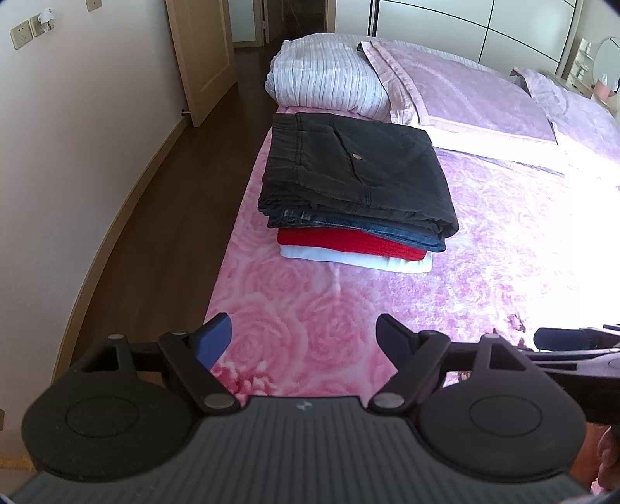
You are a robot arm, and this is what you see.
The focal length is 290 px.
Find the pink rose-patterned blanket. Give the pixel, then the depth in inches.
(x=295, y=310), 17.9 inches
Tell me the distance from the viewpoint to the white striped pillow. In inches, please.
28.3 inches
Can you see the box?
nope
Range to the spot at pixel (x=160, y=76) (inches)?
47.8 inches
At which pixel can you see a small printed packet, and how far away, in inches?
not in the image
